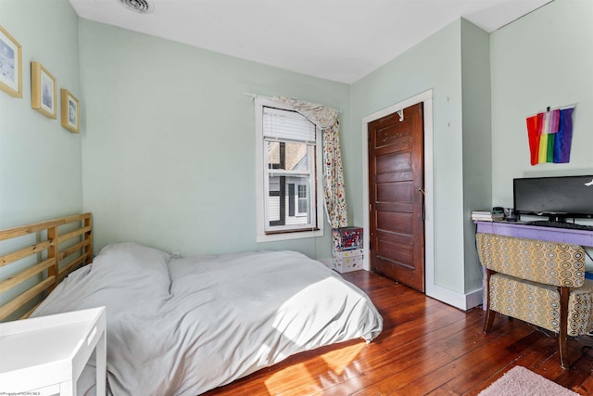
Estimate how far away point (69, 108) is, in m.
1.95
